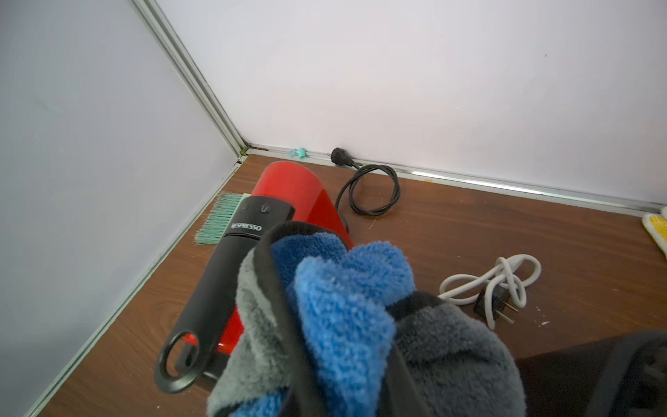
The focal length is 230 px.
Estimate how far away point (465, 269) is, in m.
0.360
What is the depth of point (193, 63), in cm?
51.5
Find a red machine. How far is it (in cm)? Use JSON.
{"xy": [288, 196], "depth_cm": 24.6}
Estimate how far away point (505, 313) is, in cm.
31.5
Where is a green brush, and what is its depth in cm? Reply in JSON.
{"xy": [228, 200], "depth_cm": 56.4}
